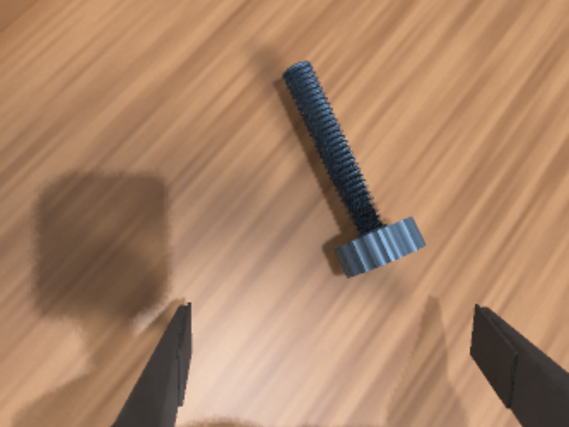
[request] hmm, the tray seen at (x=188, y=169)... left of my hand or right?
[reply] left
[request] Find the distance between the bolt and the camera. (in cm) Digits only.
[reply] 15.9
[request] Along the gripper's pointing direction, how far is the fingertip plane from the tray? (in cm) Digits only.
[reply] 3.2
